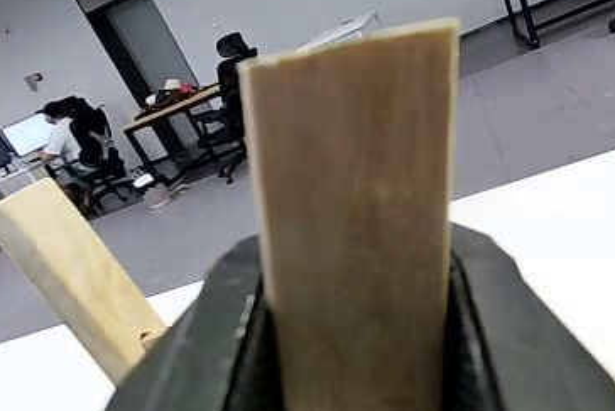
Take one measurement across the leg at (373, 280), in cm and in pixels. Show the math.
Real size ≈ 2.4 cm
Opposite edges: (264, 280), (448, 280)
Apparent size = 448 - 264 = 184 px
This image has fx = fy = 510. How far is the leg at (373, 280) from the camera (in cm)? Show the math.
Distance from the camera = focal length * real size / apparent size = 510 * 2.4 / 184 = 6.7 cm
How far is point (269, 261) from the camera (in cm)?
6.7
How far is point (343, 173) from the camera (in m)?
0.063
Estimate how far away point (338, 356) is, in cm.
6.9
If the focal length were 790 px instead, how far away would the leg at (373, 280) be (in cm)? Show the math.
Distance from the camera = focal length * real size / apparent size = 790 * 2.4 / 184 = 10.3 cm
